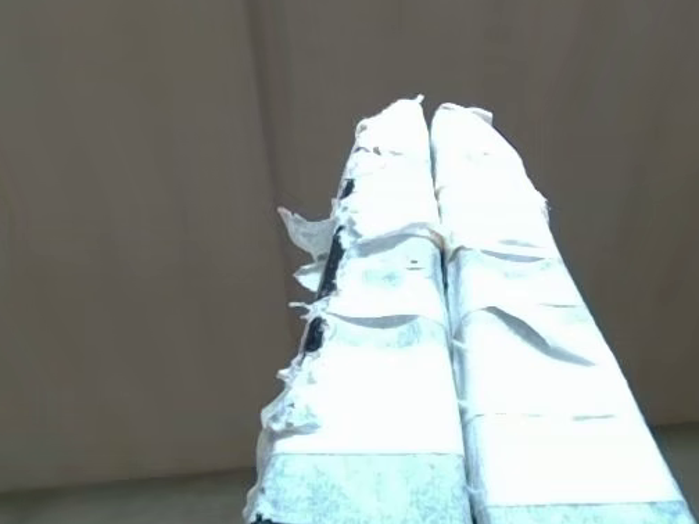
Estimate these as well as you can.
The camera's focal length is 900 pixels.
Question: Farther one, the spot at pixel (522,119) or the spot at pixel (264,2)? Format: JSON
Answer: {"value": "spot at pixel (522,119)"}

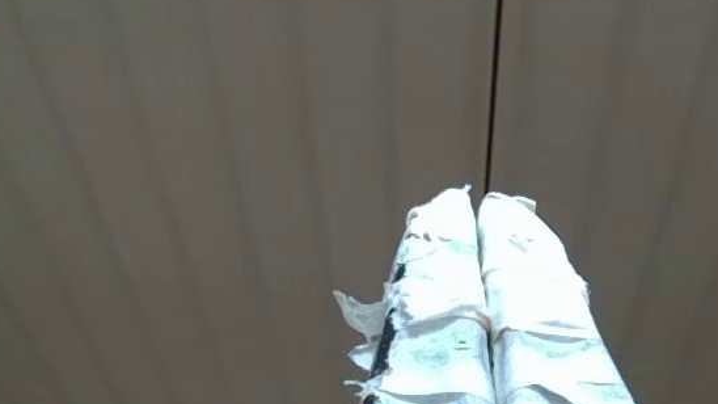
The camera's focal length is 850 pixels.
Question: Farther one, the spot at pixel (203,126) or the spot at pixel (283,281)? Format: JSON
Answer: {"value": "spot at pixel (283,281)"}

